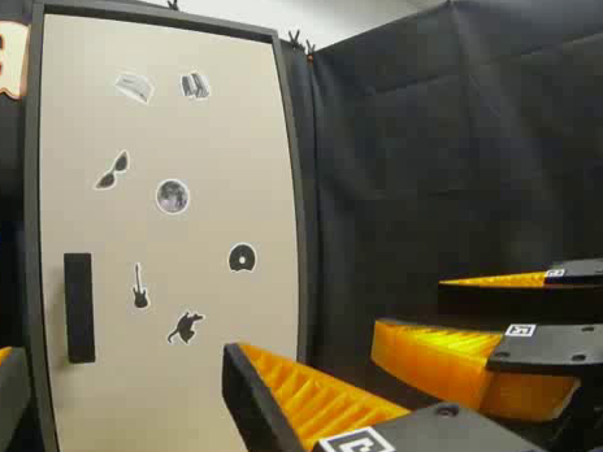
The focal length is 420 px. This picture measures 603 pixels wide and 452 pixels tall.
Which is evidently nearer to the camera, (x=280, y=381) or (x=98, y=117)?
(x=280, y=381)

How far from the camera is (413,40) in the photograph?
1368 mm

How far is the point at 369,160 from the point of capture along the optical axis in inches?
58.31

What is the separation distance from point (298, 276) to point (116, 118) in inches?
13.83

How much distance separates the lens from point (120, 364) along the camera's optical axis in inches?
17.45

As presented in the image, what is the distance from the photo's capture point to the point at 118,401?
44.2 cm

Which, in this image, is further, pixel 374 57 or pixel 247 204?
pixel 374 57

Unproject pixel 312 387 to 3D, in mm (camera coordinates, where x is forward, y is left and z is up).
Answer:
(129, -9, -59)

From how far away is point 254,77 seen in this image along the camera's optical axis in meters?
0.585

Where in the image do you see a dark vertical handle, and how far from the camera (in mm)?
(78, 308), 397 mm

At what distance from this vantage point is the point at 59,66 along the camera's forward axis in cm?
40.8

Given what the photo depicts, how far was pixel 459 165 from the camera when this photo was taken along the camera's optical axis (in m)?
1.305

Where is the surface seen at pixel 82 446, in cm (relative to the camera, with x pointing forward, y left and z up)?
(41.0, 22.6, -33.1)

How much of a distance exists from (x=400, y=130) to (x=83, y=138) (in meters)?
1.190

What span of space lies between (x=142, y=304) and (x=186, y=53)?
15.31 inches

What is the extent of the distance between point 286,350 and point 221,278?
0.165 metres

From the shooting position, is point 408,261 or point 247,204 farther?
point 408,261

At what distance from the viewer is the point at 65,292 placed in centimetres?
39.0
